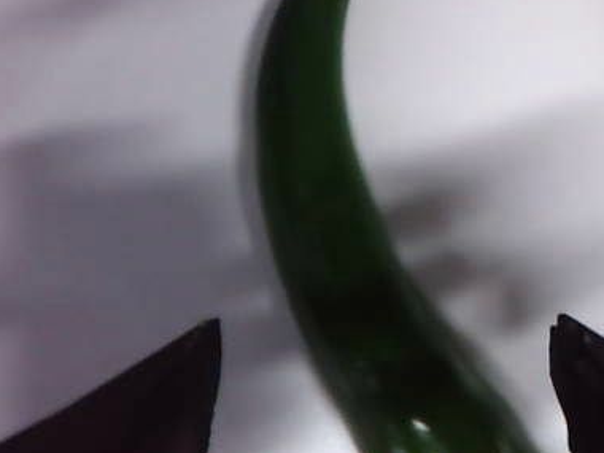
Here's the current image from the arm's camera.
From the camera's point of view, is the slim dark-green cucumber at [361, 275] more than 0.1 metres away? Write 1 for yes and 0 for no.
1
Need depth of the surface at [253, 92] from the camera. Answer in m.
0.17
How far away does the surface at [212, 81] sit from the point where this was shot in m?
0.17
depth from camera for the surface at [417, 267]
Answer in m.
0.17
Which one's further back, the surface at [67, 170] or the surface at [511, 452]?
surface at [67, 170]
